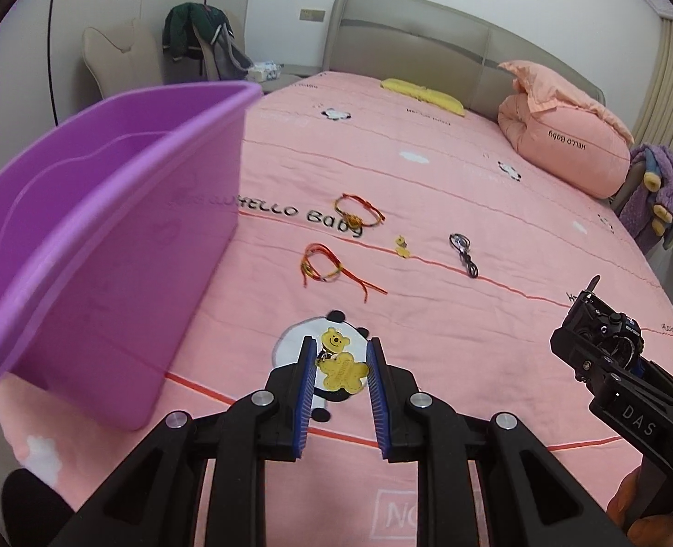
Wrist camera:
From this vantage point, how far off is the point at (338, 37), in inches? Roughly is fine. Roughly 49 in.
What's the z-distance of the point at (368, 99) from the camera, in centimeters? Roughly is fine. The depth is 99 cm.
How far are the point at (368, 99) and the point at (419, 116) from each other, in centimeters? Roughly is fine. ~22 cm
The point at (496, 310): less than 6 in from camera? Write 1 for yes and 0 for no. 0
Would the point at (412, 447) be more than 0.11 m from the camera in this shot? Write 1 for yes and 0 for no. 0
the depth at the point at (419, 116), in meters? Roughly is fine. Looks like 0.98 m.
